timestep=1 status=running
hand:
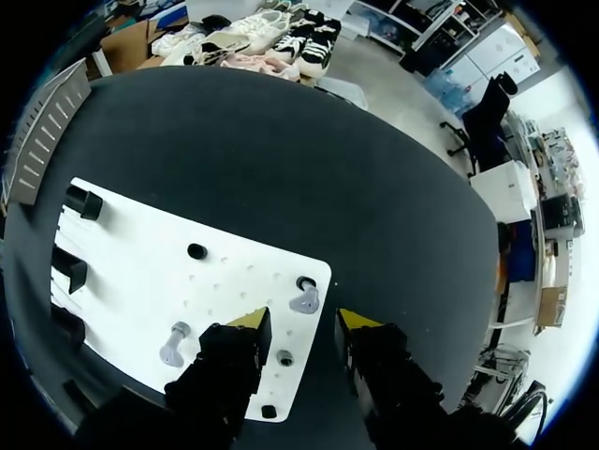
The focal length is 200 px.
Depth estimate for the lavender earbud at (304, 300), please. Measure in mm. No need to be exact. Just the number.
110

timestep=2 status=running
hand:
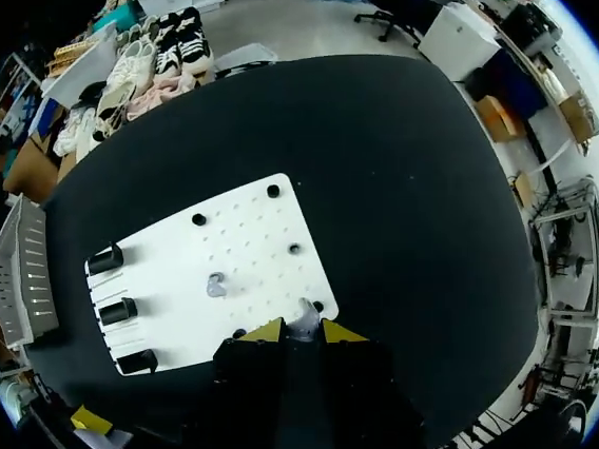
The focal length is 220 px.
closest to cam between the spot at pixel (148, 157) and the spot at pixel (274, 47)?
spot at pixel (148, 157)

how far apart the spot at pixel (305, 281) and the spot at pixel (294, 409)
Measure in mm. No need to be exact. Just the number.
157

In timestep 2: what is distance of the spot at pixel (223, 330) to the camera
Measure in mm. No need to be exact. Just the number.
195

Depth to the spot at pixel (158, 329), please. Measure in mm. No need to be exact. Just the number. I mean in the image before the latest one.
110

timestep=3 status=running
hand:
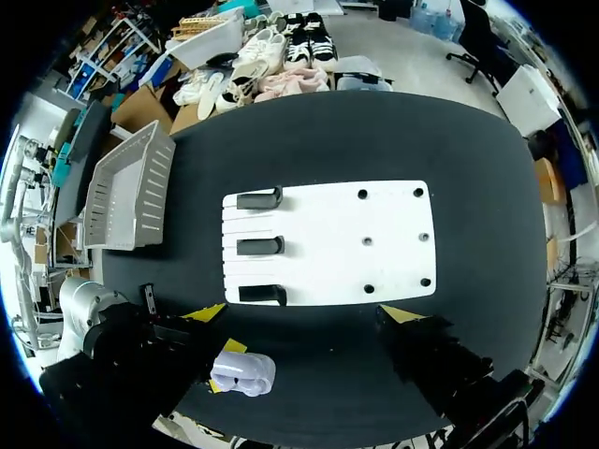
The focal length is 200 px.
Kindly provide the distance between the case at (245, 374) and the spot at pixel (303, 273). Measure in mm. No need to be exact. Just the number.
161

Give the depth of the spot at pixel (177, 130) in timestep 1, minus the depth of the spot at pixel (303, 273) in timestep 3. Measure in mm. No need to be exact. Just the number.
-112

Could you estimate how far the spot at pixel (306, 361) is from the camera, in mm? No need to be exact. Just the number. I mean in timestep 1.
142

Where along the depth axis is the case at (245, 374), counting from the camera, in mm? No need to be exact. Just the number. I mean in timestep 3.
100

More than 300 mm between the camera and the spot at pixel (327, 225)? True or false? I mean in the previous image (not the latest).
False.

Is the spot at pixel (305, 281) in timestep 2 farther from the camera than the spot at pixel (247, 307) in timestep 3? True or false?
False.

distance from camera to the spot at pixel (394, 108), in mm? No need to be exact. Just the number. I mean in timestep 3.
259

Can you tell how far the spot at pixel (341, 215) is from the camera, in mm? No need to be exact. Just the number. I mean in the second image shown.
231

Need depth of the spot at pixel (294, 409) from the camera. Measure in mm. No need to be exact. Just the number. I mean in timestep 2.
188

